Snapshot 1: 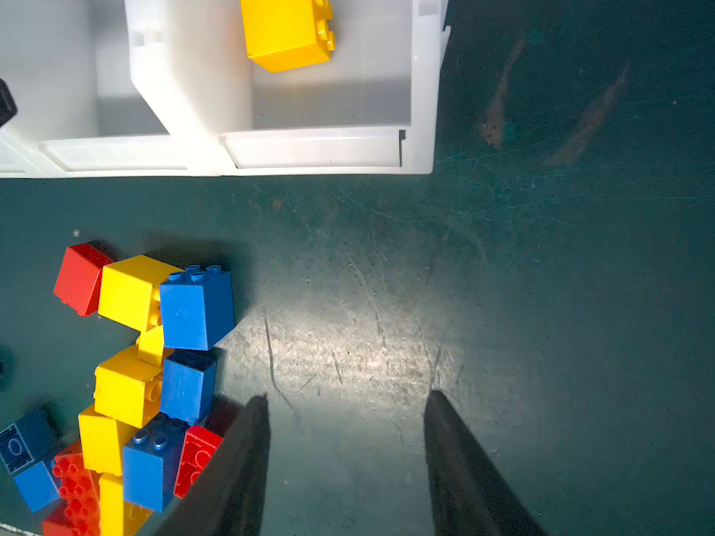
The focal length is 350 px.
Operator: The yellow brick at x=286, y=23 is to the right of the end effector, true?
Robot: no
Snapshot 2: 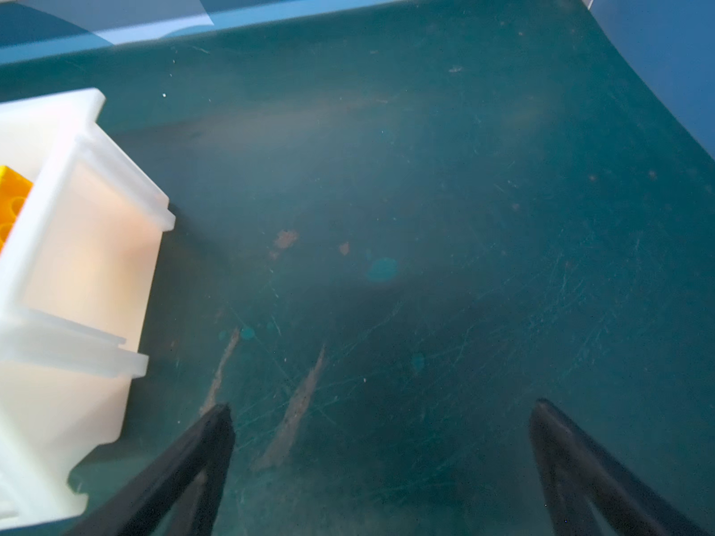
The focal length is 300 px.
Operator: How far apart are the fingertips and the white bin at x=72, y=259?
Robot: 0.150 meters.
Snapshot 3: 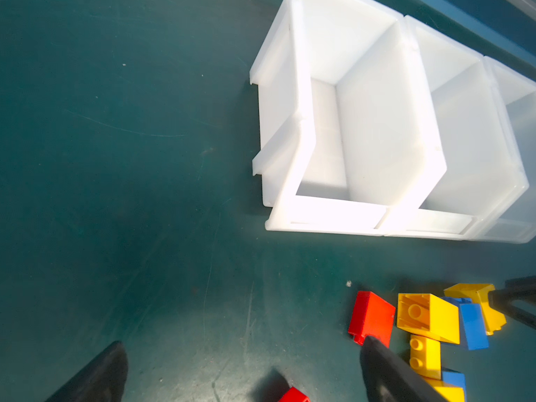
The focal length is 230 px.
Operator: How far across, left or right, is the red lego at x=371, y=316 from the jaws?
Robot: That's 0.114 meters to the right.
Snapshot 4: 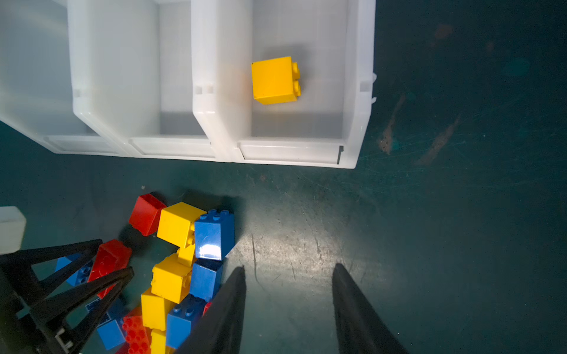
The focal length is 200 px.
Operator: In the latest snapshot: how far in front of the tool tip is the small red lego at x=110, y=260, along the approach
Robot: The small red lego at x=110, y=260: 0.120 meters.
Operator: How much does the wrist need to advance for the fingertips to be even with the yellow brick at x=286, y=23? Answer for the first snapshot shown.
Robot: That'd be 0.142 meters.
